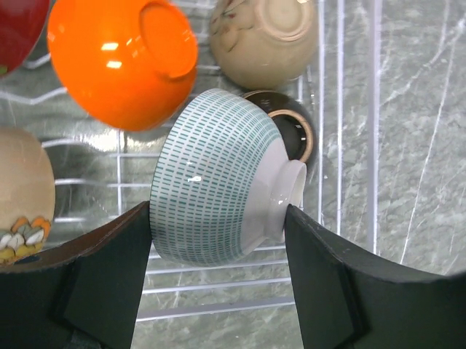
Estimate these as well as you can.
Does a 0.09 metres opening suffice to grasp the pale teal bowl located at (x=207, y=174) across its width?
Yes.
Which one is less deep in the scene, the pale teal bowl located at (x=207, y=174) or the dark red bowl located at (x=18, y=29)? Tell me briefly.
The pale teal bowl is nearer the lens.
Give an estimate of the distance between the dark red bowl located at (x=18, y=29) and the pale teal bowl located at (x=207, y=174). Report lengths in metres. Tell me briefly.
Looks like 0.174 metres.
